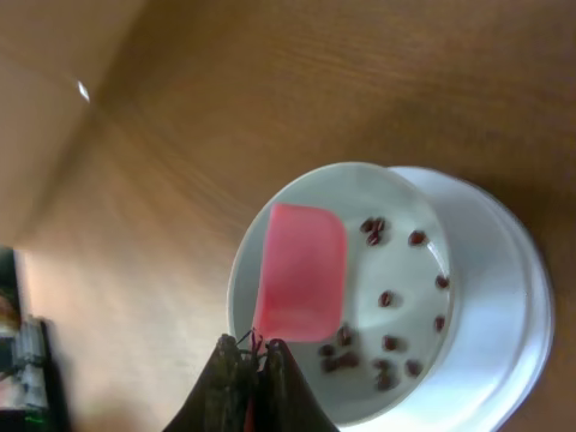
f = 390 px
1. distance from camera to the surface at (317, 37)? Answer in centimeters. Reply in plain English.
The depth of the surface at (317, 37) is 38.3 centimeters.
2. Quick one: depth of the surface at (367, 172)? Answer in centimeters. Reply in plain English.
From the viewpoint of this photo, the surface at (367, 172) is 18.8 centimeters away.
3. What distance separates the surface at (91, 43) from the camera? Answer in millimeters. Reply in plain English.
Relative to the camera, the surface at (91, 43) sits at a depth of 774 millimeters.
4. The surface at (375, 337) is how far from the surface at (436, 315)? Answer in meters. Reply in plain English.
The direct distance between the surface at (436, 315) and the surface at (375, 337) works out to 0.033 meters.
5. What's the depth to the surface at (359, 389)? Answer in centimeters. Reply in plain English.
Seen from the camera, the surface at (359, 389) lies at a depth of 19.1 centimeters.
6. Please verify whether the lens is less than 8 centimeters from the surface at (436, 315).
No.
